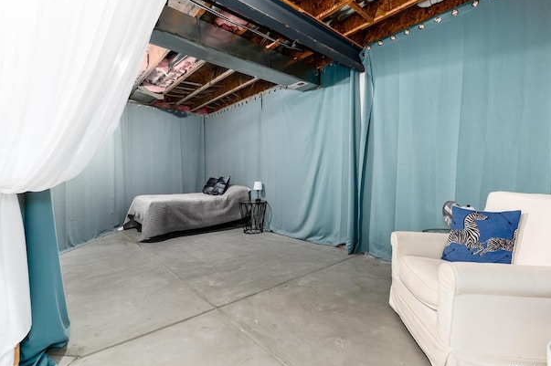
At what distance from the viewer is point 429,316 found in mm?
1320

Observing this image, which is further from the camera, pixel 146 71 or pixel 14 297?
pixel 146 71

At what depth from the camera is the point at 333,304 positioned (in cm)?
191

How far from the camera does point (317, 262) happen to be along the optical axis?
9.31 ft

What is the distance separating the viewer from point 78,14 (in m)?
1.08

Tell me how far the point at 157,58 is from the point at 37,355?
3215 millimetres

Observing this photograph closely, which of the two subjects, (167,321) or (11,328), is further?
(167,321)

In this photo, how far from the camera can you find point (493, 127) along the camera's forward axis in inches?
84.8

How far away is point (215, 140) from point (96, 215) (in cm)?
268

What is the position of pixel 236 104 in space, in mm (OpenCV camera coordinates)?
(-795, -1586, 5121)

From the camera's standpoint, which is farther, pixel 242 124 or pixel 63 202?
pixel 242 124

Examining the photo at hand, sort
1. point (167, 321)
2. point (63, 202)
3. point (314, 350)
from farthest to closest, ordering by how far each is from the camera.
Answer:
point (63, 202) > point (167, 321) > point (314, 350)

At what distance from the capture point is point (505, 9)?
2.09 m

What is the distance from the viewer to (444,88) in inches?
96.7

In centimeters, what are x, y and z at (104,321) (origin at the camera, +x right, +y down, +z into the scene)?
(-114, 93, 169)

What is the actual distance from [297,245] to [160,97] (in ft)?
11.9

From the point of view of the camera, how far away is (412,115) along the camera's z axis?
268cm

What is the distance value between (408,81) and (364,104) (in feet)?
1.80

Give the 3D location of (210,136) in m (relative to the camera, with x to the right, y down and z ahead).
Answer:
(-1.48, -1.06, 5.78)

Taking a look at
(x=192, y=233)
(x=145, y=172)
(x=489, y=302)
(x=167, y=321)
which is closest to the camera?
(x=489, y=302)

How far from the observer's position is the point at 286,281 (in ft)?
7.62

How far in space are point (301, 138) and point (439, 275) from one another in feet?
9.58

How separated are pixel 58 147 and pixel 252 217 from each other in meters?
3.53
